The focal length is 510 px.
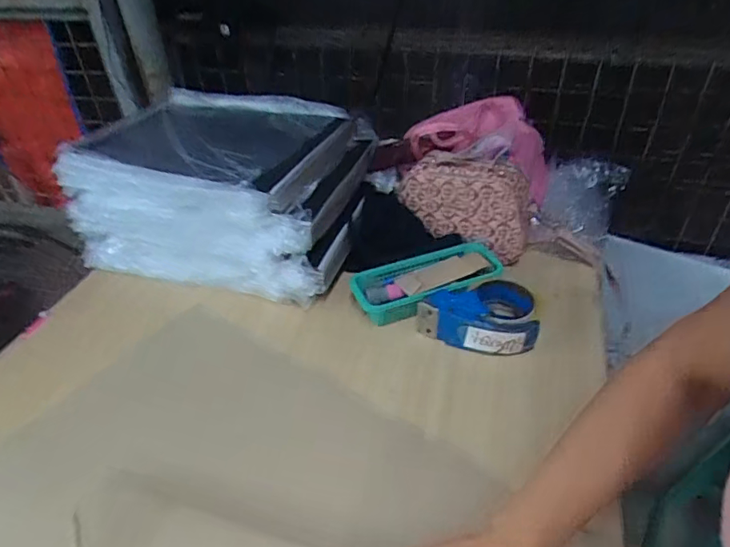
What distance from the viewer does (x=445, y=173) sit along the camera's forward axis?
0.826 m

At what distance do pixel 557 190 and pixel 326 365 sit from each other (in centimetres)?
61.0

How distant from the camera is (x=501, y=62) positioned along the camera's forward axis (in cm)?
93.7

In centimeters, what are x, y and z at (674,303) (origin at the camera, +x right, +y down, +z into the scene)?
(64.9, 6.3, 107.0)

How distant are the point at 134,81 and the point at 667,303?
120.7 centimetres

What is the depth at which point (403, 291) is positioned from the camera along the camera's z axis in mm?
771

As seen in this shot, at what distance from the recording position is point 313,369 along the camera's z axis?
2.301ft

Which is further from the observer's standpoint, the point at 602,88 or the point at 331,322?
the point at 602,88

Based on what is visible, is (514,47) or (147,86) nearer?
(514,47)

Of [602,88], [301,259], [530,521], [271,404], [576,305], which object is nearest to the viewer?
[530,521]

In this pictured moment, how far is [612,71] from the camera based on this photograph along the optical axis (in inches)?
37.37

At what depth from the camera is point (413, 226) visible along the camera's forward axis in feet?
2.827

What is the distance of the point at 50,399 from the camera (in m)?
0.697

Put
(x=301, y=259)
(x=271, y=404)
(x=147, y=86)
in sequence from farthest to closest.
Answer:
(x=147, y=86) > (x=301, y=259) > (x=271, y=404)

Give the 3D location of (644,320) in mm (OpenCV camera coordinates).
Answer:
(589, 99, 1074)

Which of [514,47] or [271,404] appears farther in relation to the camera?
[514,47]

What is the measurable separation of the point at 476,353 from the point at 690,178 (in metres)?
0.635

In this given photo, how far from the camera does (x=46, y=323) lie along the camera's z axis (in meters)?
0.792

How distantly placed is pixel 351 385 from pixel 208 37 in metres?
0.742

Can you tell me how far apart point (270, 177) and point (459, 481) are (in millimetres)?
601

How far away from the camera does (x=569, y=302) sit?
0.849 metres

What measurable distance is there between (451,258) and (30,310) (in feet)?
2.775

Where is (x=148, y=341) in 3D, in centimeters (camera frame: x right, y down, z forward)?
(-31.2, 9.7, 73.4)
